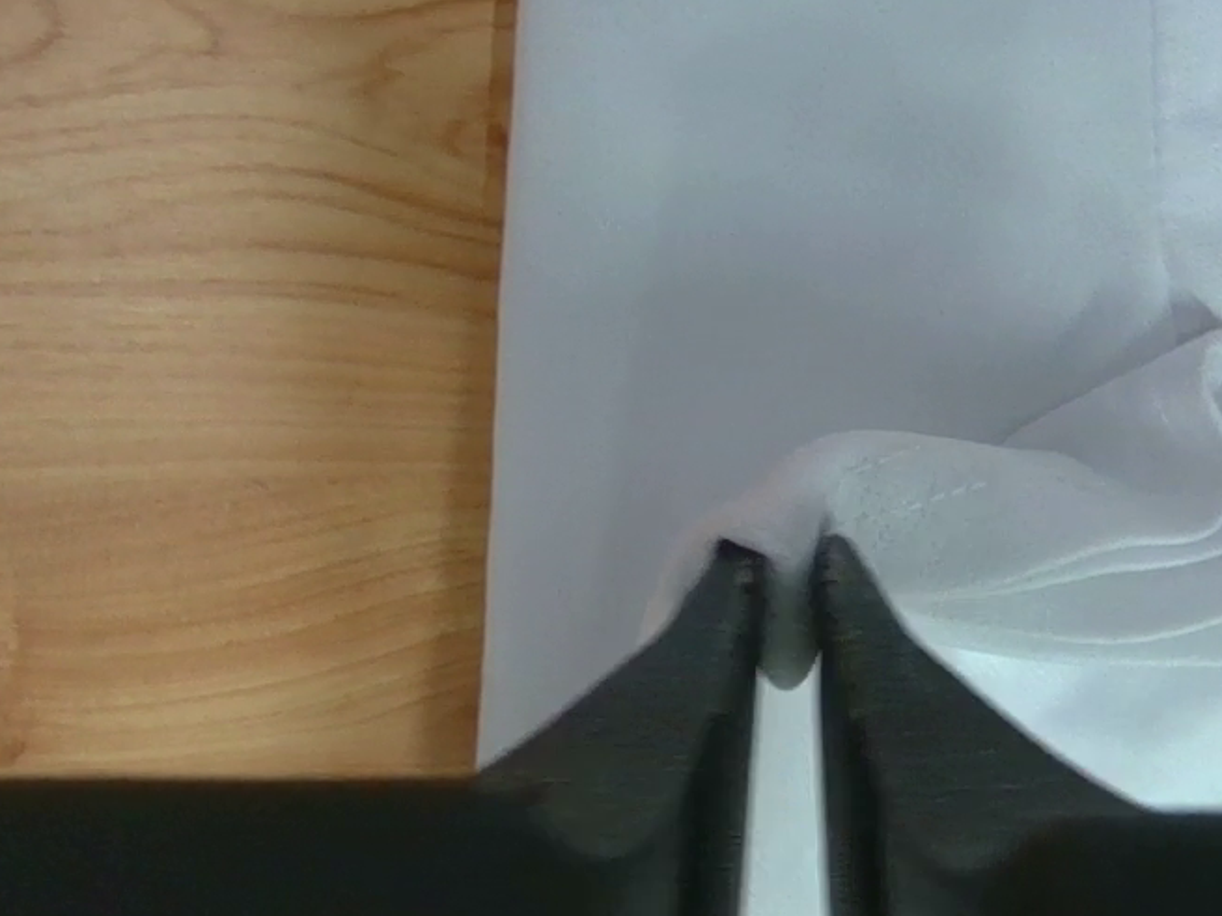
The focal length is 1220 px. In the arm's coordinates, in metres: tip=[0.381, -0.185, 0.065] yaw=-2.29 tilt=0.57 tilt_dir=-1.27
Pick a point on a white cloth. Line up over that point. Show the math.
White cloth: pixel (1114, 66)
Where the gripper would land: (688, 405)
Error right in the image ≈ 0.071 m
Error up in the image ≈ 0.051 m
Image right, in the arm's axes = (cos(yaw), sin(yaw)) = (cos(-2.29), sin(-2.29)) = (-0.659, -0.752)
Image up, in the arm's axes = (-sin(yaw), cos(yaw)) = (0.752, -0.659)
Move = error right × image right + error up × image up = 0.071 × (-0.659, -0.752) + 0.051 × (0.752, -0.659) = (-0.008, -0.087) m
New position = tip + move = (0.381, -0.185) + (-0.008, -0.087) = (0.373, -0.272) m
Length of the move = √((-0.008)² + (-0.087)²) = 0.087 m
Lined up already (within 0.02 m)? 0.087 ≥ 0.02, so no
